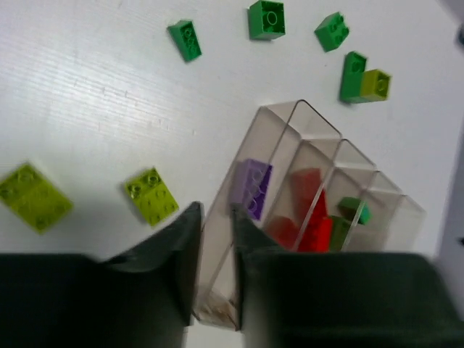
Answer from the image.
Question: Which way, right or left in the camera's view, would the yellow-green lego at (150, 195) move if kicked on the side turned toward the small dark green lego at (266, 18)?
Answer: Left.

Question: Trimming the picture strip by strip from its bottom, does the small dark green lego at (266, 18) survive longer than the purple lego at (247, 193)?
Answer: Yes.

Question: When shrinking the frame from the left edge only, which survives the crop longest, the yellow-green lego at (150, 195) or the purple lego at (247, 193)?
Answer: The purple lego.

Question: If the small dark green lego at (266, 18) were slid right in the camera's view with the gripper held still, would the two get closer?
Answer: No.

